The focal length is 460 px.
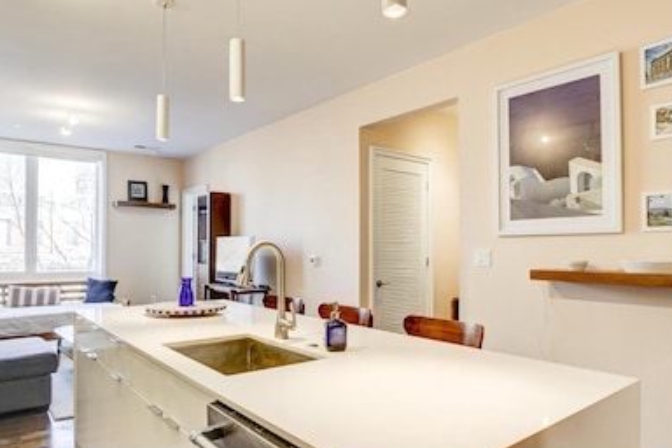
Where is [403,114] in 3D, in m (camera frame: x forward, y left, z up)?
(3.88, -0.55, 0.88)

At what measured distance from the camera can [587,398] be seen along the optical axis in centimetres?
111

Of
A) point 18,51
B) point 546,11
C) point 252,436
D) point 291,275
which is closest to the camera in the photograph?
point 252,436

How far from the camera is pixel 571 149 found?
2.78 m

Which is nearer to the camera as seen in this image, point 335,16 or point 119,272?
point 335,16

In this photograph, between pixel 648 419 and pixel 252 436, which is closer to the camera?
pixel 252 436

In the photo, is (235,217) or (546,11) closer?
(546,11)

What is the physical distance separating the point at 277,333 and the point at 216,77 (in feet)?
9.10

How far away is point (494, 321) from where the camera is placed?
3089 mm

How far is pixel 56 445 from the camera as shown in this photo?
284 cm

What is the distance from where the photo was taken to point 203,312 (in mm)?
2496

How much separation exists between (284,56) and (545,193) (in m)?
2.08

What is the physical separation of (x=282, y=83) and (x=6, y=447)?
332 centimetres

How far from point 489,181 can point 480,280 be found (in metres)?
0.68

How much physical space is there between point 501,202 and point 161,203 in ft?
18.9

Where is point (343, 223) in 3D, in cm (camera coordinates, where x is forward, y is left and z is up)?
(432, -7, -1)

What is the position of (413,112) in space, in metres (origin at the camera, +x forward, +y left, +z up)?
(3.80, -0.62, 0.87)

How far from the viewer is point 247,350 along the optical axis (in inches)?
79.2

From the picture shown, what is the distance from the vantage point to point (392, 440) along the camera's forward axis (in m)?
0.86

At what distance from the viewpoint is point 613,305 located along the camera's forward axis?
2552mm

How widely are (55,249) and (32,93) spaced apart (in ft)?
9.61

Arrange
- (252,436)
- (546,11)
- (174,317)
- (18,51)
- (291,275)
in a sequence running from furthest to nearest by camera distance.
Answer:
(291,275), (18,51), (546,11), (174,317), (252,436)

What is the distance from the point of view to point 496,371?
1.38 m
